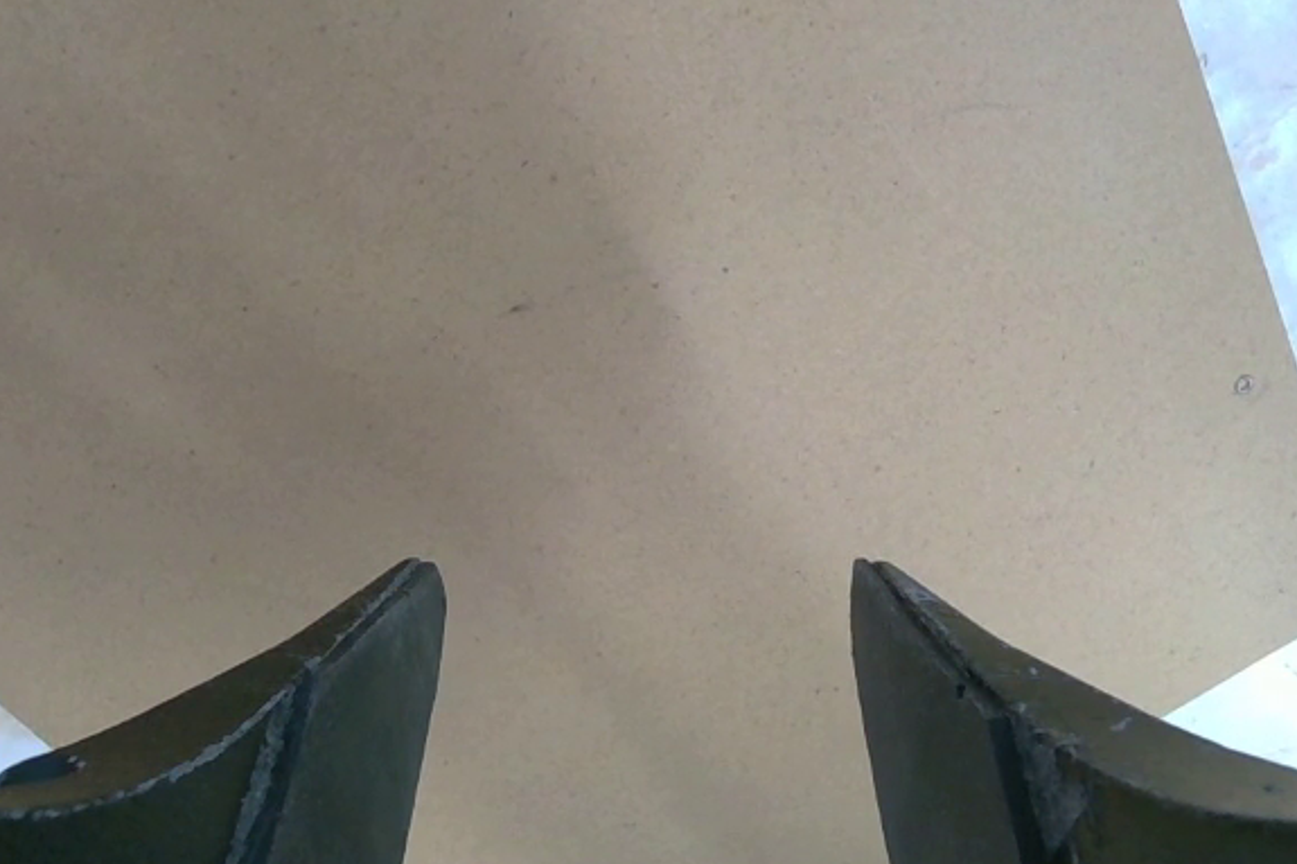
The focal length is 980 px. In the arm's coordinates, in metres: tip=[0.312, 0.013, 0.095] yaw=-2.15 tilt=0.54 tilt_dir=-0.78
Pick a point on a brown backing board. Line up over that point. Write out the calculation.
Brown backing board: pixel (639, 262)
Where the gripper would land: (605, 428)
Offset right in the image ≈ 0.008 m
Offset up in the image ≈ 0.037 m
Image right, in the arm's axes = (cos(yaw), sin(yaw)) = (cos(-2.15), sin(-2.15)) = (-0.547, -0.837)
Image up, in the arm's axes = (-sin(yaw), cos(yaw)) = (0.837, -0.547)
Move = offset right * image right + offset up * image up = 0.008 * (-0.547, -0.837) + 0.037 * (0.837, -0.547) = (0.027, -0.027) m
Target = tip + move = (0.312, 0.013) + (0.027, -0.027) = (0.339, -0.014) m
Length of the move = sqrt(0.027^2 + (-0.027)^2) = 0.038 m
Lined up before the move (within 0.02 m)? 0.038 >= 0.02, so no
